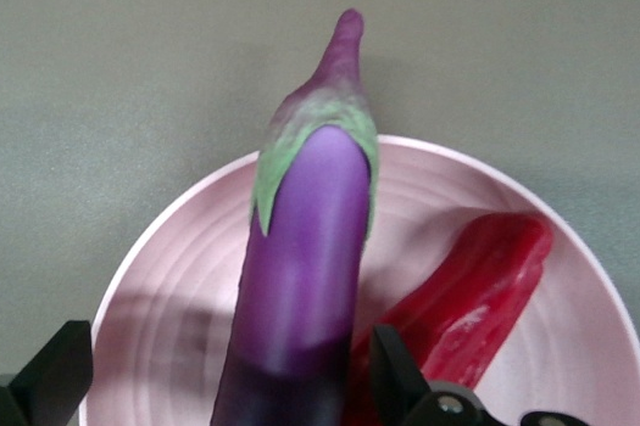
**Question:** Relative to the gripper's current aim, how far over and up or down is the red chili pepper? Tell me briefly.
**Answer:** 7.2 centimeters right and 1.6 centimeters up in the tool frame.

**Question:** Should the jaws be shifted right to match up with the pink plate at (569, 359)?
**Answer:** Yep.

**Question:** please estimate depth for the pink plate
Tell me briefly.
**Answer:** It's 16.8 centimeters away.

**Question:** How far is the purple eggplant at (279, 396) from the end effector fingertips? Tell me briefly.
**Answer:** 4.0 centimeters away.

